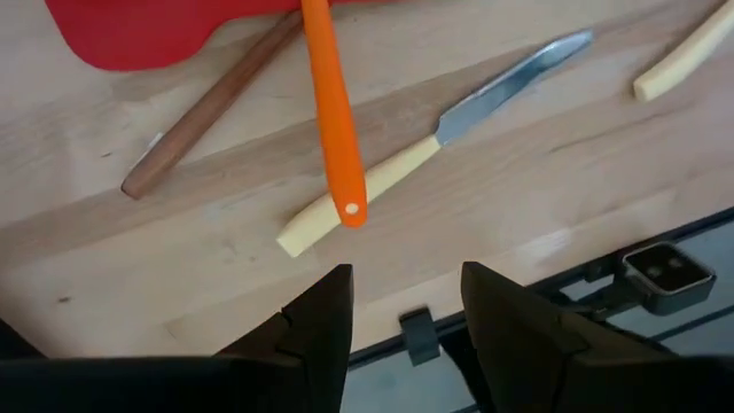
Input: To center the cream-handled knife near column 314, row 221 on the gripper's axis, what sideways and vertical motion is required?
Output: Left 4.2cm, down 2.5cm
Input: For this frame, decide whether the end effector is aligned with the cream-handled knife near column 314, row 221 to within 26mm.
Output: No
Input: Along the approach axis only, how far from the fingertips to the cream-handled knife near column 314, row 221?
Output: 10.4cm
